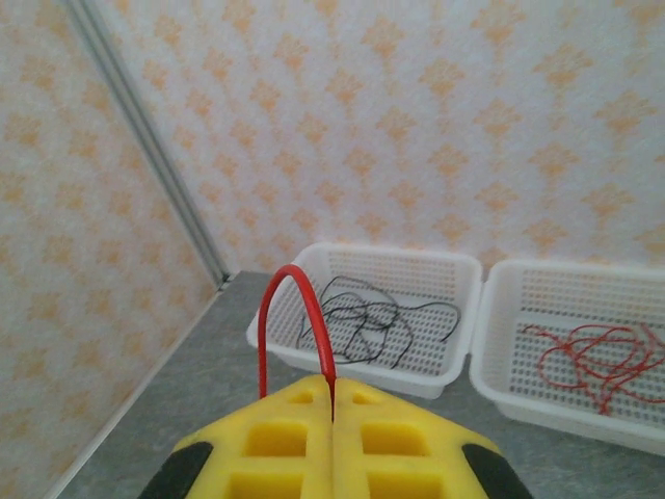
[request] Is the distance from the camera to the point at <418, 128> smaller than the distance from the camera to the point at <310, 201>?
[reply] yep
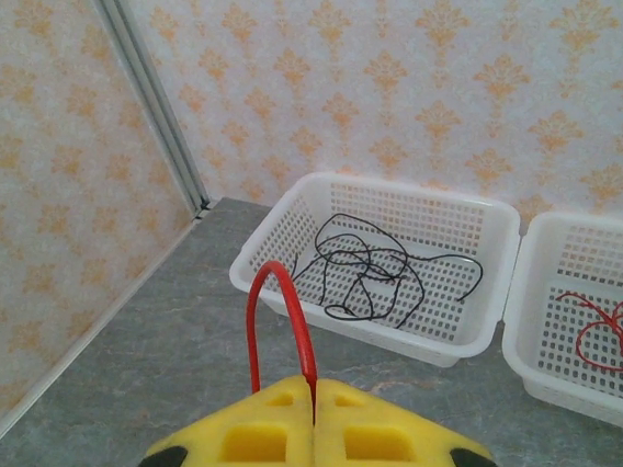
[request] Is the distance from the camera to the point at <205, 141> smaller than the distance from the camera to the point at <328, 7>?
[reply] nope
